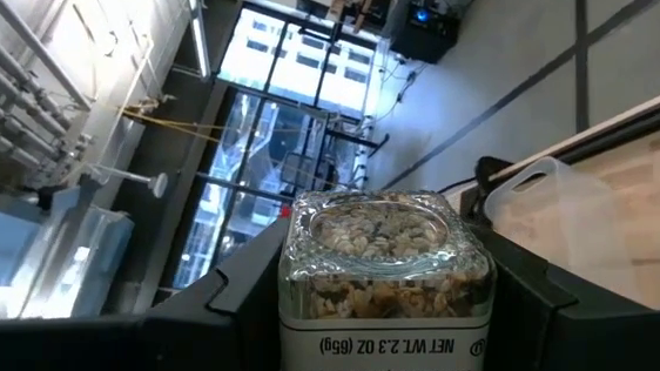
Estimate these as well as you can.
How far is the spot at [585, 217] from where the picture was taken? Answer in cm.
46
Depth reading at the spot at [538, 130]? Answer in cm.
191
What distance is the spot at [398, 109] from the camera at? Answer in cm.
451
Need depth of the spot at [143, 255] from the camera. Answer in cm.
431
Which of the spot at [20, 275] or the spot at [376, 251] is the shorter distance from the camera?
spot at [376, 251]
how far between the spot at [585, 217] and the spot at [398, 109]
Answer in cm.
419
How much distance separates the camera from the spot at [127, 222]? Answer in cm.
417
